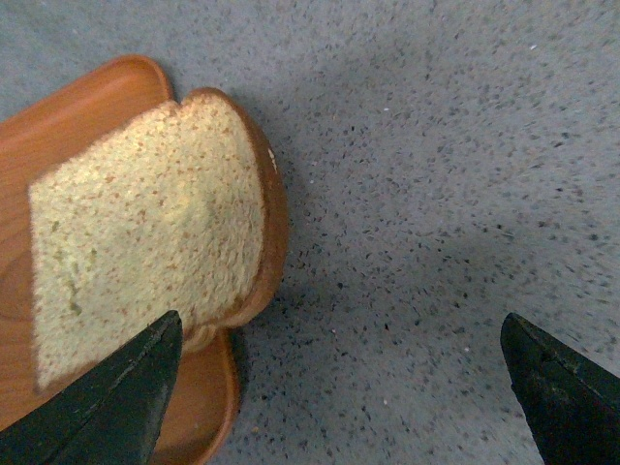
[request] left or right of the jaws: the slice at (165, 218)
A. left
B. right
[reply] A
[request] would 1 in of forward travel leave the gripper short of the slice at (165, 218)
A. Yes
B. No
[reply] A
